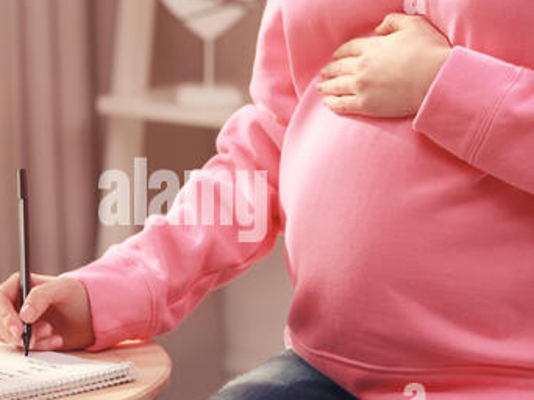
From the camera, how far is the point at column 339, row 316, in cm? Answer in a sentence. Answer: The point at column 339, row 316 appears at a camera distance of 145.1cm.
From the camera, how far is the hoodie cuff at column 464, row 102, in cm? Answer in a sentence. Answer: The hoodie cuff at column 464, row 102 appears at a camera distance of 135.7cm.
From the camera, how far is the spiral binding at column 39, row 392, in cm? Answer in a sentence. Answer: The spiral binding at column 39, row 392 appears at a camera distance of 137.1cm.
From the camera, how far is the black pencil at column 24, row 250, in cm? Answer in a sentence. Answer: The black pencil at column 24, row 250 appears at a camera distance of 146.6cm.
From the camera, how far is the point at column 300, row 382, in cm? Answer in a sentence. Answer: The point at column 300, row 382 appears at a camera distance of 151.3cm.
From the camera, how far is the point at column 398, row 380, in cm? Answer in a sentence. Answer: The point at column 398, row 380 appears at a camera distance of 143.1cm.
